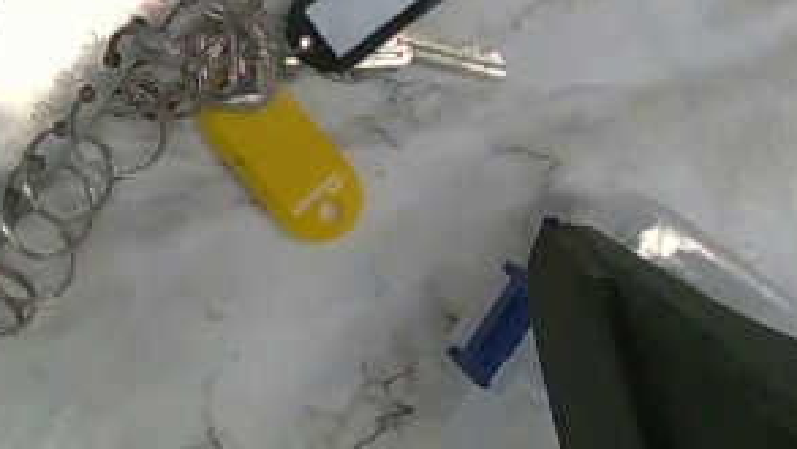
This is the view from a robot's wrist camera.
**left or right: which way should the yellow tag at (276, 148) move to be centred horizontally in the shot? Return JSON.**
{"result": "right"}

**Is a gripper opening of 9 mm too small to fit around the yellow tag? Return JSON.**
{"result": true}

